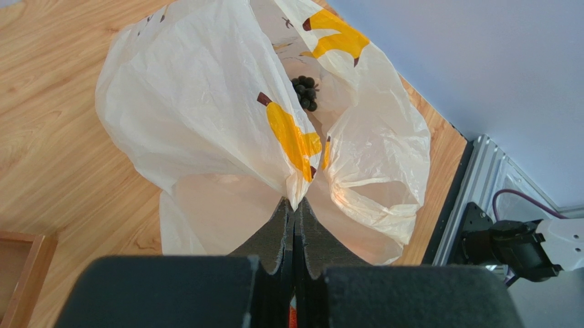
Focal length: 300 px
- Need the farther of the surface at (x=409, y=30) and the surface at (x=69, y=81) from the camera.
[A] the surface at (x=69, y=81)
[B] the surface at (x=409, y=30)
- [B] the surface at (x=409, y=30)
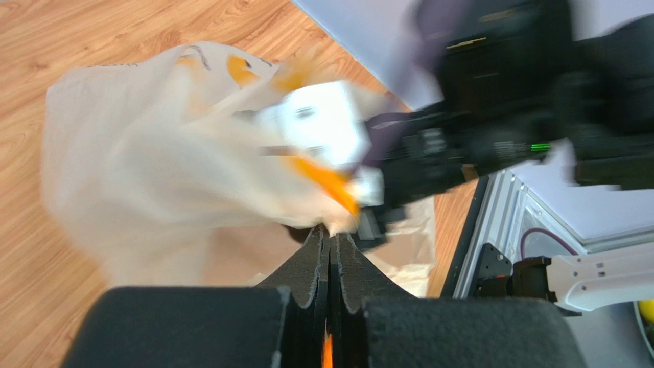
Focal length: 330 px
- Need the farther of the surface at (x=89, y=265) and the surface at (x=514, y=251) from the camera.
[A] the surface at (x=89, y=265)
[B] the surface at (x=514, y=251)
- [B] the surface at (x=514, y=251)
